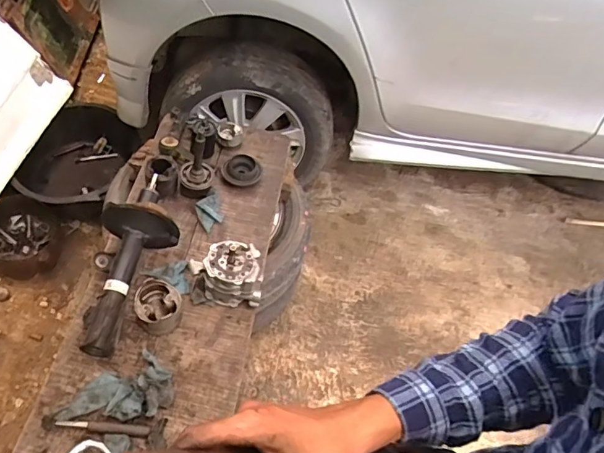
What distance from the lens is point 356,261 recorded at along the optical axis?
5.735 feet

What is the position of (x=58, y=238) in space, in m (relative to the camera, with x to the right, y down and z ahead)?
(-0.814, 0.042, 1.511)

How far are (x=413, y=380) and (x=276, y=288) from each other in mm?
876

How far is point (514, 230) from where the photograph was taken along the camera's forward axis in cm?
195.0

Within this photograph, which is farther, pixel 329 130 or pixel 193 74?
pixel 329 130

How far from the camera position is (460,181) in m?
2.045

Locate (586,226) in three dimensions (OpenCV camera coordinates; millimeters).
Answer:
(1031, -3, 2009)

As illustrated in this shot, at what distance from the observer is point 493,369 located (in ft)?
1.437

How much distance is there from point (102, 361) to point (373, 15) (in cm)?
108.7

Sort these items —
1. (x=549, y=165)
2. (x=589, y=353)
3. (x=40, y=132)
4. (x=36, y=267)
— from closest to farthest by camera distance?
(x=589, y=353) < (x=36, y=267) < (x=40, y=132) < (x=549, y=165)

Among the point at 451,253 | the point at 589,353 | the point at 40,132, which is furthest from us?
the point at 451,253

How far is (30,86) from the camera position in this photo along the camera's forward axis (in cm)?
148.8

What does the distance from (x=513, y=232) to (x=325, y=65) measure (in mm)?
941

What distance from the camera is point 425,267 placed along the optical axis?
178.4 cm

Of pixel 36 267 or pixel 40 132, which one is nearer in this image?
pixel 36 267

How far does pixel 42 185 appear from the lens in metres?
1.631

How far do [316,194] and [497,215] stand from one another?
27.39 inches

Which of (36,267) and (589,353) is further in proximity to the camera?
(36,267)

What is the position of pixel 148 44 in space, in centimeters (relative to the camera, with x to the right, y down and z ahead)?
(-47.7, -56.4, 142.9)

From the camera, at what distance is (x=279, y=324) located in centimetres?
153.7

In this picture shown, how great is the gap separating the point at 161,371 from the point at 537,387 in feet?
2.016

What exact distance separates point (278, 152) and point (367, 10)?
44.8 cm

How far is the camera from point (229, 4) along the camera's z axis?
124.3 cm
